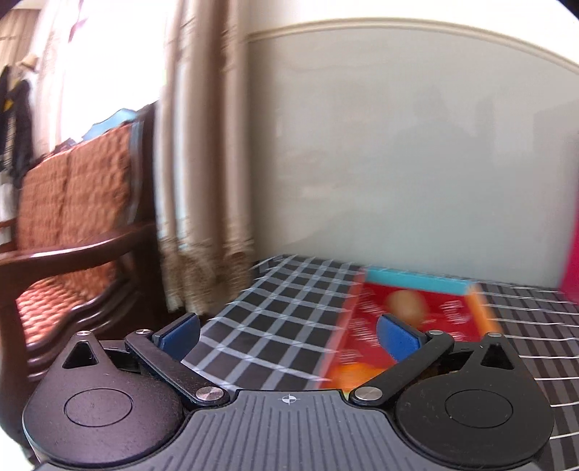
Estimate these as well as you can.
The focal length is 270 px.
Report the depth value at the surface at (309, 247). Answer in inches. Its depth is about 24.9 inches.
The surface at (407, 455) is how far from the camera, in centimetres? Around 3.8 centimetres.
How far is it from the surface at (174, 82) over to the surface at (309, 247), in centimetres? They're about 48.8 centimetres apart.
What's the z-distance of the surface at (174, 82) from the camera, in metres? 0.461 metres from the camera.
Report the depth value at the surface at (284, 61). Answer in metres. Looks like 0.520 metres.
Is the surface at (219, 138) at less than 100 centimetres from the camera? Yes
